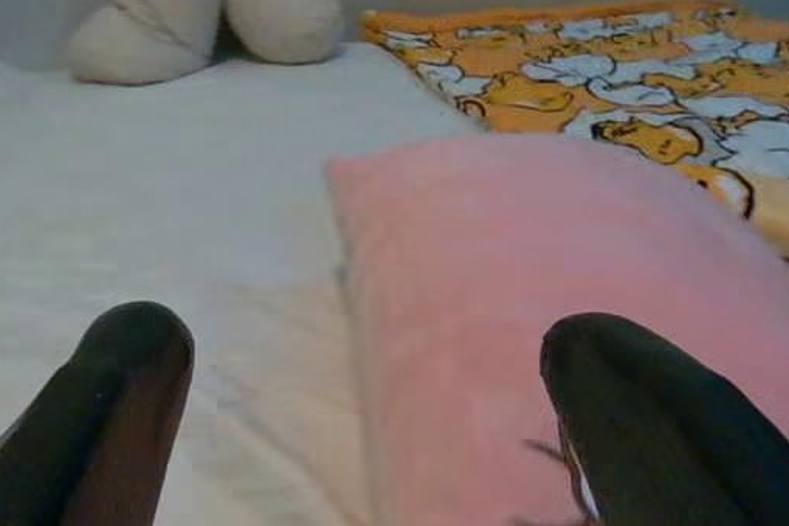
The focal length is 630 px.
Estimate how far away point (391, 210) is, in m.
0.38
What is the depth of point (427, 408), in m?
0.25
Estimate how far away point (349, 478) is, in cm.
35.5
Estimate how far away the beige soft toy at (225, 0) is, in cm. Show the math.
Actual size ≈ 37.0 cm
Opposite edges: (110, 0), (337, 0)
Size in the image = 337 - 110 = 227 px
Depth = focal length · actual size / size in the image = 630 · 37.0 / 227 = 102.7 cm
